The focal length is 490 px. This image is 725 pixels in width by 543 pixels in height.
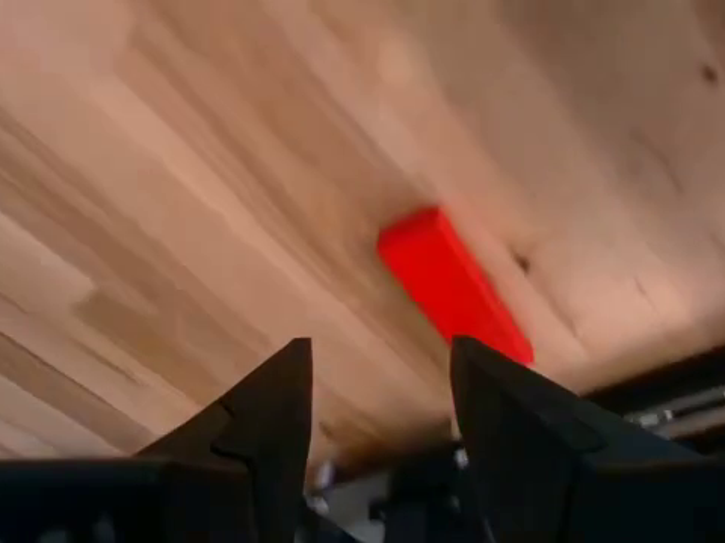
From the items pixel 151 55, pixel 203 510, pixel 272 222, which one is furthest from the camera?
pixel 272 222

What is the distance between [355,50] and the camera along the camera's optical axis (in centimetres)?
16.9

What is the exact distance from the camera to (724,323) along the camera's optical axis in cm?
22.1

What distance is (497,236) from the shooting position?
0.678 feet

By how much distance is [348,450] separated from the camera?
0.312 metres

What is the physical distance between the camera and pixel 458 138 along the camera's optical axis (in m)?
0.184

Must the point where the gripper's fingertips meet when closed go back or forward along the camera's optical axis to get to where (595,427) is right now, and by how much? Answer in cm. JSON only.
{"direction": "back", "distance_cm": 4.3}

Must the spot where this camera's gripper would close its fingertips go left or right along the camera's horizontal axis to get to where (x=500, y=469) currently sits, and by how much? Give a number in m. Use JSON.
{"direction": "right", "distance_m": 0.017}

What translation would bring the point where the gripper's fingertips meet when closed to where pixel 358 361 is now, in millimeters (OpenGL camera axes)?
(-8, -29, -153)

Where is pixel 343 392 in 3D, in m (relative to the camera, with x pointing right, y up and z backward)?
(-0.011, -0.069, -0.279)

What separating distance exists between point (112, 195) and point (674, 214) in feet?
0.769

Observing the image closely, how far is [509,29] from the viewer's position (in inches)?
6.32

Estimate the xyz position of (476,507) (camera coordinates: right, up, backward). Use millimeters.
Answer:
(64, -134, -280)

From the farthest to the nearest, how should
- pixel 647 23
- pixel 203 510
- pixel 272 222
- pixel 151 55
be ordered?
pixel 272 222 → pixel 151 55 → pixel 647 23 → pixel 203 510

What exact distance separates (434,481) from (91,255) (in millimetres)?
223

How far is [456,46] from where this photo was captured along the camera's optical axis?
165 millimetres

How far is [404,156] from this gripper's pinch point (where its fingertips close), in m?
0.103

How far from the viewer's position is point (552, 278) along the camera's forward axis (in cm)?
21.6

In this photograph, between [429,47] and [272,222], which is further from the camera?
[272,222]

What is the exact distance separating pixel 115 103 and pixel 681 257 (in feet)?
0.774

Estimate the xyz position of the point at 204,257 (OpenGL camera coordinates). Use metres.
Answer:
(-0.075, 0.007, -0.231)

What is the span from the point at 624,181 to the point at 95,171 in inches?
8.52

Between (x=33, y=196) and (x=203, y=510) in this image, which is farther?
(x=33, y=196)

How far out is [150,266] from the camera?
23.9cm

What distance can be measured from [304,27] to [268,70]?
20 mm

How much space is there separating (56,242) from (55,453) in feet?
0.707
